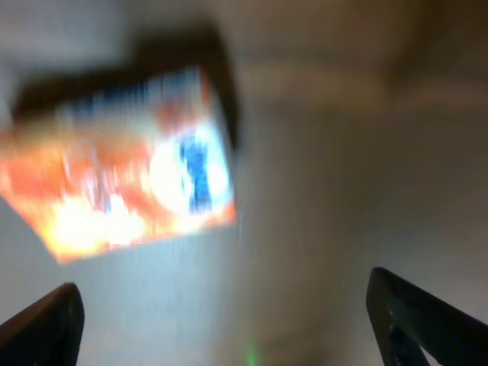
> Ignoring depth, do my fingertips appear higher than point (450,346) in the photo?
Yes.
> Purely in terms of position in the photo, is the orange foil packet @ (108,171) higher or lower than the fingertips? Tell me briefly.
The orange foil packet @ (108,171) is higher in the photo.
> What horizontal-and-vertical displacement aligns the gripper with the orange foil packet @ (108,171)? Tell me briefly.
32 mm left and 32 mm up, roughly.
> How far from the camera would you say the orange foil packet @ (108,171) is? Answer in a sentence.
The camera is 100 mm from the orange foil packet @ (108,171).
